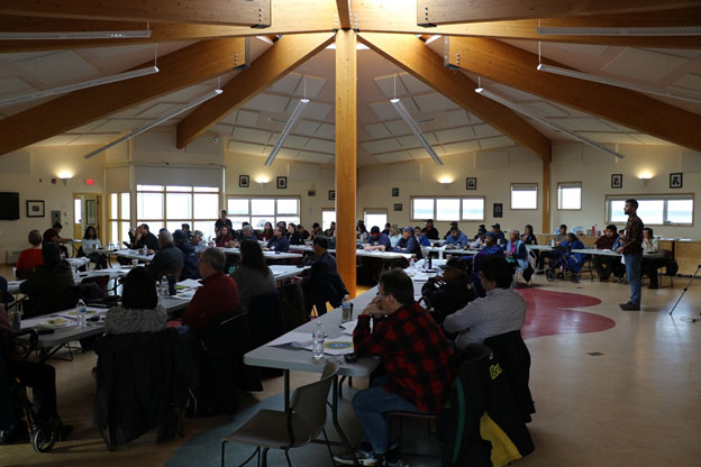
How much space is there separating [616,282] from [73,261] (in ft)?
33.2

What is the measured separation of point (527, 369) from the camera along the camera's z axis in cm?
341

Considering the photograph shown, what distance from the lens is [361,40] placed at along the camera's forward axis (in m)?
8.24

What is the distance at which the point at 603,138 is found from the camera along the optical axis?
13.4 metres

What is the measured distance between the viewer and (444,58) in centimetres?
898

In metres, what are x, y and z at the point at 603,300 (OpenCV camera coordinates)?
(4.15, 1.10, 8.89)

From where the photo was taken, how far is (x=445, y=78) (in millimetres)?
9688

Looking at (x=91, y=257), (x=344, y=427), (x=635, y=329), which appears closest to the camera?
(x=344, y=427)

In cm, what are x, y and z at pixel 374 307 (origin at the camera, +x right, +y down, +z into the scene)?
(15, 45, 331)

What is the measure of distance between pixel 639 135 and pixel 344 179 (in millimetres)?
8047

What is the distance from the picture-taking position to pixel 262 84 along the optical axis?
961cm

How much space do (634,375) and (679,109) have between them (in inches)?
230

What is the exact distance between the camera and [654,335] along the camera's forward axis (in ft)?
20.9

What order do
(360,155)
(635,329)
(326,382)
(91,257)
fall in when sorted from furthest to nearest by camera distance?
(360,155)
(91,257)
(635,329)
(326,382)

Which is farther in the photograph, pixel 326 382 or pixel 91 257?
pixel 91 257

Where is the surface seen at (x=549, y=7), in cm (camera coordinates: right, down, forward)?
(205, -233, 558)

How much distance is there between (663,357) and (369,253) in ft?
17.8

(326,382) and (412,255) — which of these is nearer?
(326,382)

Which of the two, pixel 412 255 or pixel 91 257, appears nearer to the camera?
pixel 412 255

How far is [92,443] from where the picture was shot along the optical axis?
3.40 meters

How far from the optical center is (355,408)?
9.79ft

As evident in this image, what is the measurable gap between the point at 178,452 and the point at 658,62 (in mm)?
7261

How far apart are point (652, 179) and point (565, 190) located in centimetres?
235
